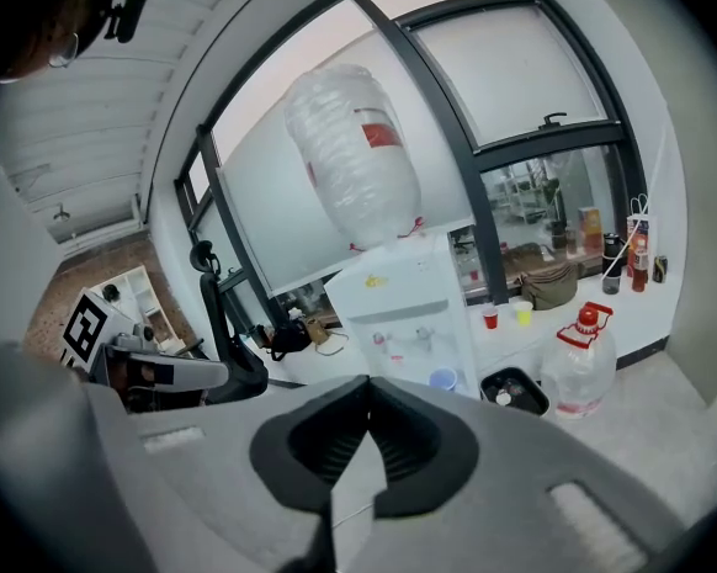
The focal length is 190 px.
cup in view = Yes
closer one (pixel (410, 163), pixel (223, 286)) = pixel (410, 163)
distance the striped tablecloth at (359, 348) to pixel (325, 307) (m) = Not in the image
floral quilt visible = No
